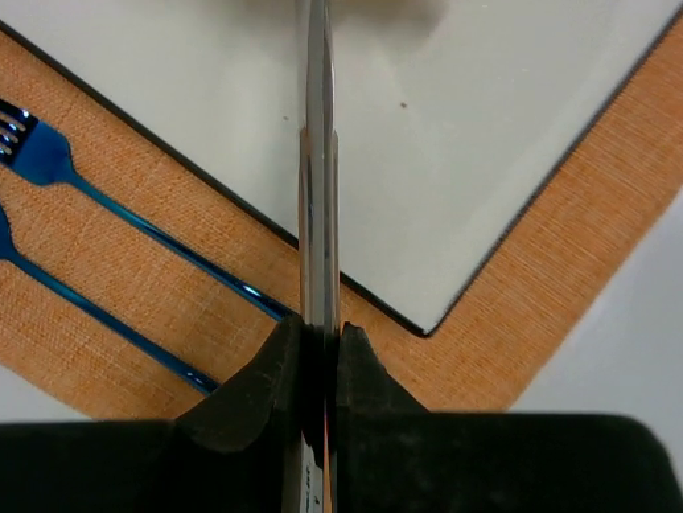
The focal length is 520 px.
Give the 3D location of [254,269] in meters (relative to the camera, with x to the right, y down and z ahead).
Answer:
(-0.036, 0.005, 0.215)

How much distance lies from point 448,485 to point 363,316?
0.185 m

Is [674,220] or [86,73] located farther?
[674,220]

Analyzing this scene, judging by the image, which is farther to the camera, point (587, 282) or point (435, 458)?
point (587, 282)

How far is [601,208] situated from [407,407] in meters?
0.162

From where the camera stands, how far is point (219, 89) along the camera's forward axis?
200 mm

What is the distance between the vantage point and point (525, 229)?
0.687ft

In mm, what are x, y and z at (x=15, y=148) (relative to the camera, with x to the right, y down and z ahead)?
(-129, -43, 206)

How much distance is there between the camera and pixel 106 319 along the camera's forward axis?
21.6 cm

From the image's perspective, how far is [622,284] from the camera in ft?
0.734

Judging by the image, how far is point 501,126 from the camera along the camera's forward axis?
0.199 meters

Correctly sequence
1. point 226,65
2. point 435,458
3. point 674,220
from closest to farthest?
point 435,458 < point 226,65 < point 674,220

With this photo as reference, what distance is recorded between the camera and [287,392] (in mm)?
93

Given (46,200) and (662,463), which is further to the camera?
(46,200)

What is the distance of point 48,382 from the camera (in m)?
0.220

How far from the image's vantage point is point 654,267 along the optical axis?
0.223 metres

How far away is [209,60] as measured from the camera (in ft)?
0.652

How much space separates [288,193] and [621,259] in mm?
141

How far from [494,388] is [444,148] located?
0.104m

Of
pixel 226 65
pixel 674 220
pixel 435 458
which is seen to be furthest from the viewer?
pixel 674 220

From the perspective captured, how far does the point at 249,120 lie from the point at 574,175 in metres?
0.130

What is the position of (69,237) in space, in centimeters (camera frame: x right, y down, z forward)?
(-11.1, -0.8, 21.2)

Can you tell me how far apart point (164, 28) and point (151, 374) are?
0.139 metres
